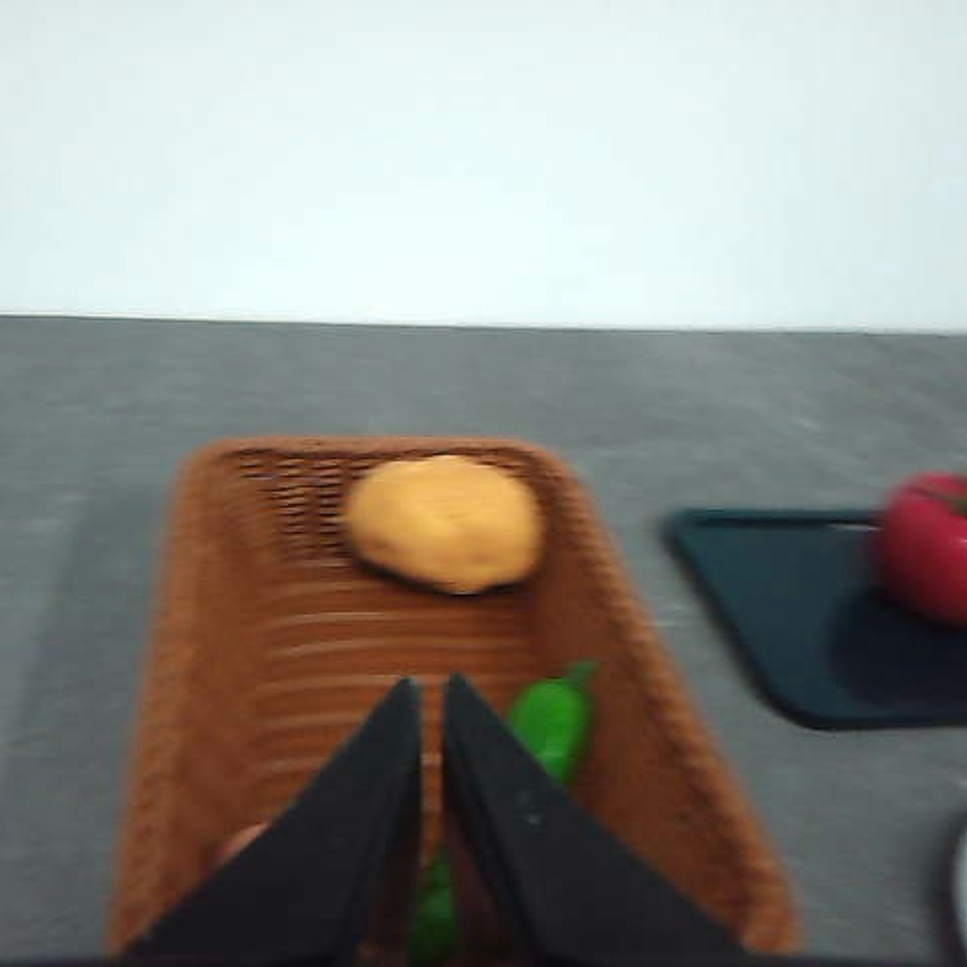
(1) length the orange-yellow rounded fruit seen at (446, 522) please
Reply in plain English.
Solution: The actual length of the orange-yellow rounded fruit seen at (446, 522) is close to 96 mm.
